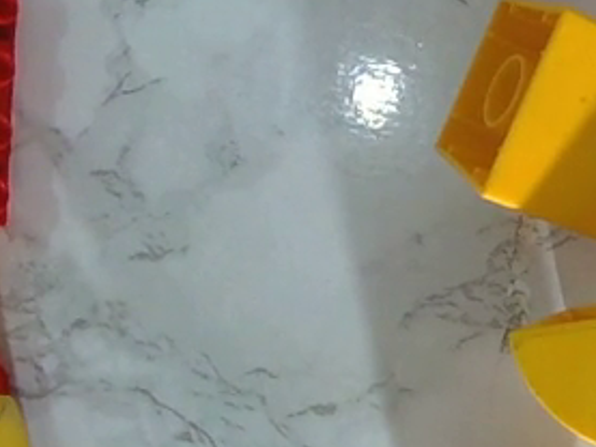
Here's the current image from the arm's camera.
The real-world distance between the surface at 3,185 and the surface at 508,11 is approximately 14.1 cm.
Looking at the surface at 123,379 and the surface at 356,46, the one further back is the surface at 123,379.
When the surface at 508,11 and the surface at 102,130 are compared by distance to the camera, the closer is the surface at 508,11.
